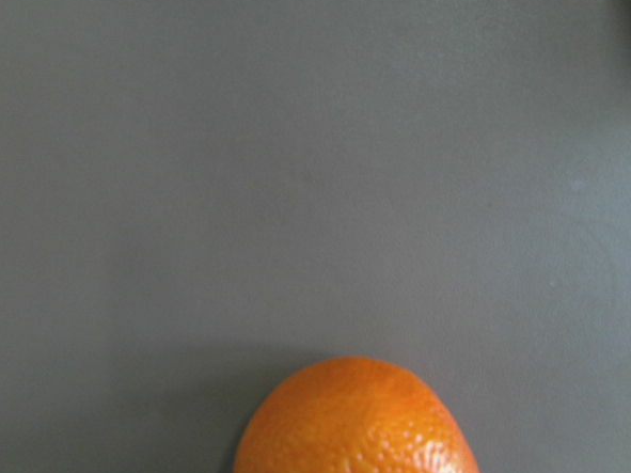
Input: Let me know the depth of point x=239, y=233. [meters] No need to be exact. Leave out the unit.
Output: 0.18
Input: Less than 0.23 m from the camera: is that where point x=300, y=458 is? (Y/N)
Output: Y
